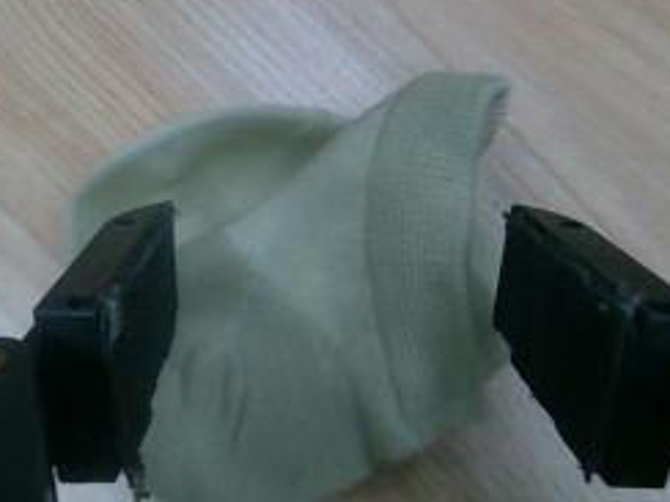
front-most of the crumpled green sock @ (303,347), pixel (660,31) = the crumpled green sock @ (303,347)
pixel (487,154)-pixel (454,212) closer to camera = pixel (454,212)
farther of pixel (652,418) and pixel (380,396) = pixel (380,396)
